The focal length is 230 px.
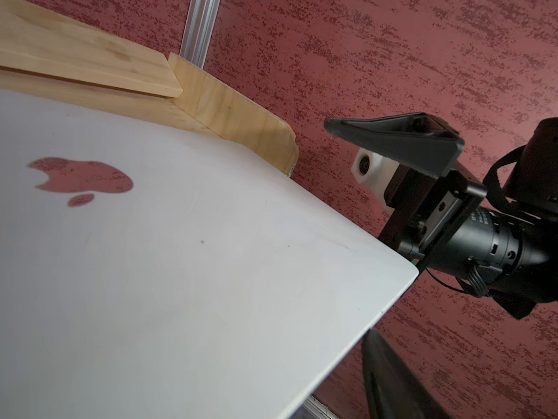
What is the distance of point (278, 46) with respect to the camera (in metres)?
0.421

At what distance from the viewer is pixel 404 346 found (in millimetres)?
454

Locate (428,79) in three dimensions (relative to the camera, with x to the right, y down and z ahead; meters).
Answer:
(0.228, -0.185, 0.340)

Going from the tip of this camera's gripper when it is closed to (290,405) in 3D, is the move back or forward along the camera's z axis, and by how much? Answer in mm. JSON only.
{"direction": "back", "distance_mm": 36}

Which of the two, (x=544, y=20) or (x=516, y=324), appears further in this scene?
(x=516, y=324)

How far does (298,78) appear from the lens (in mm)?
420

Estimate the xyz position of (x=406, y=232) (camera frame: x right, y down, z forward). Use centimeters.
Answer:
(9.3, 1.5, 16.4)

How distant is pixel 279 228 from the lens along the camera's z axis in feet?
0.413

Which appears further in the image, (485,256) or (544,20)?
(544,20)

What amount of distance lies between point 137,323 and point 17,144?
100mm

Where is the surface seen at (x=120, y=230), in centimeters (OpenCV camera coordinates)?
(-5.3, 0.7, 8.3)

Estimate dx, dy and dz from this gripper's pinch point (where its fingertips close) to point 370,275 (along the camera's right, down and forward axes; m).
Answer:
(0.041, -0.018, 0.023)

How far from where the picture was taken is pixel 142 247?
0.081 meters

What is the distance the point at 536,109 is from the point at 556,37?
3.18 inches

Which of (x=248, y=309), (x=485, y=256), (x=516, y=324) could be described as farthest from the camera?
(x=516, y=324)

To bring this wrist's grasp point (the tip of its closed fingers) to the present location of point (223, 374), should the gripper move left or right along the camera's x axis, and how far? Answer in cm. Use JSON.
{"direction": "left", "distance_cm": 2.0}

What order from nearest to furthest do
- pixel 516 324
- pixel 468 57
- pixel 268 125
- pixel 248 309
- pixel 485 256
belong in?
pixel 248 309 → pixel 485 256 → pixel 268 125 → pixel 468 57 → pixel 516 324

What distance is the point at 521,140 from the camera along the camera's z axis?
0.311 meters

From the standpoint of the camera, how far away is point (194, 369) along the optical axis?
5.9 centimetres

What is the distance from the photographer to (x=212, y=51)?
0.476 metres

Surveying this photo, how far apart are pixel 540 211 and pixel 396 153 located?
0.131 m

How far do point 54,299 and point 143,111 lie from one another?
235 mm

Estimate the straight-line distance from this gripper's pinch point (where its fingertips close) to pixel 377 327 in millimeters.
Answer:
453

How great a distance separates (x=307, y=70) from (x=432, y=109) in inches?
8.47

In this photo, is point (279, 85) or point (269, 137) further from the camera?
point (279, 85)

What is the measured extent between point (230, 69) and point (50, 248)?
0.483 m

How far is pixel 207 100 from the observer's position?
289 millimetres
